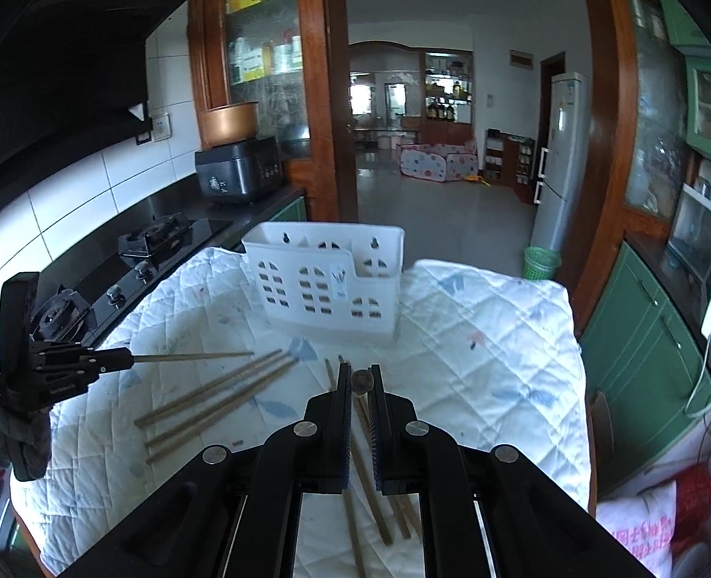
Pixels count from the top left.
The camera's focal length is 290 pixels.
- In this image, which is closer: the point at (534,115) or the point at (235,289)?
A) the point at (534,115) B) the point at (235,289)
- B
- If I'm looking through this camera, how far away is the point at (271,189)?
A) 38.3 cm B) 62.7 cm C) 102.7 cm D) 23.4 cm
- C
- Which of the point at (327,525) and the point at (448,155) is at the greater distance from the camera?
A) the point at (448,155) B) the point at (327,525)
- A
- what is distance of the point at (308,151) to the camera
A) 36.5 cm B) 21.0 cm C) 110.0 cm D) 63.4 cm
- C
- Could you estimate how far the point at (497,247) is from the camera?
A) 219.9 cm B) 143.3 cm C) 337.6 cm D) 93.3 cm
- A
